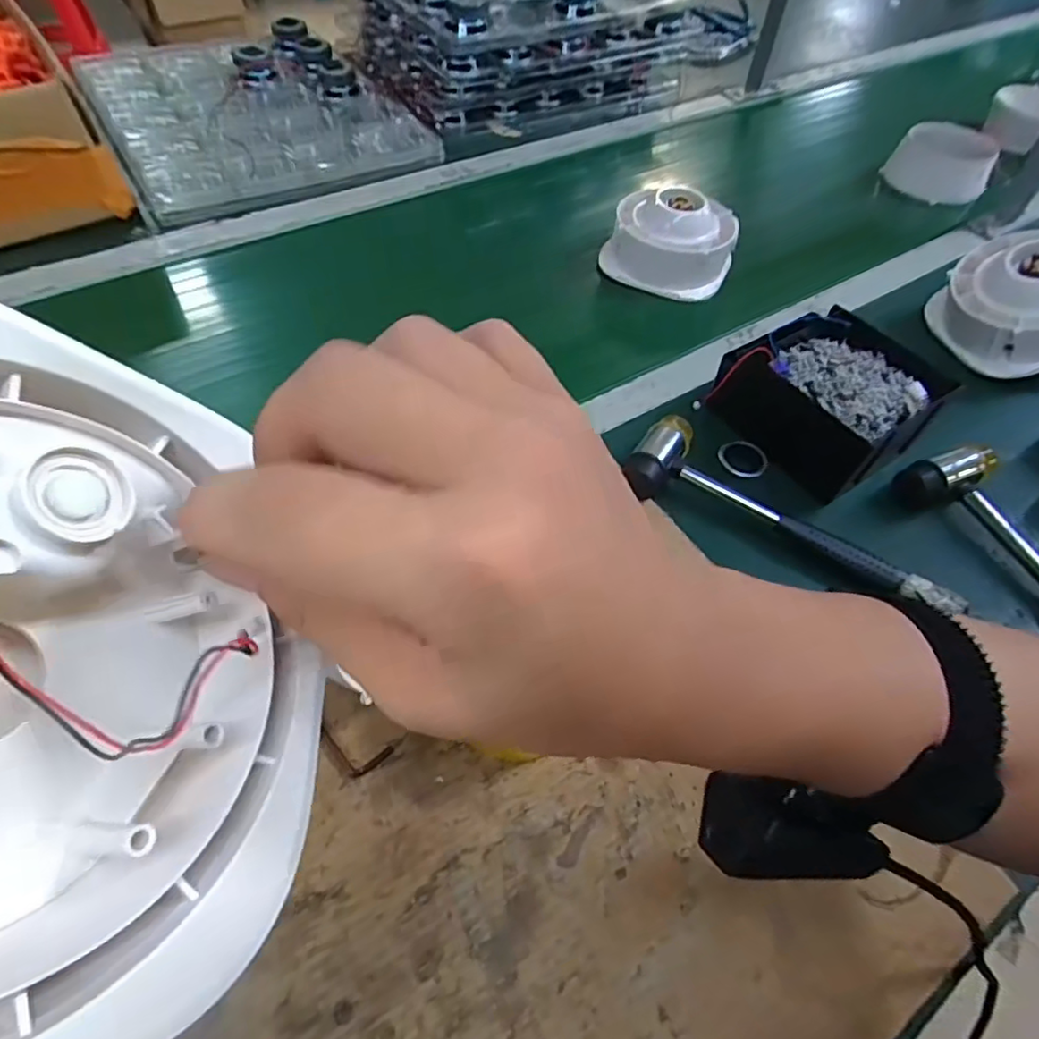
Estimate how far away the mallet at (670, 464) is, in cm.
45.3
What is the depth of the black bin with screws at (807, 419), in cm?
50.4
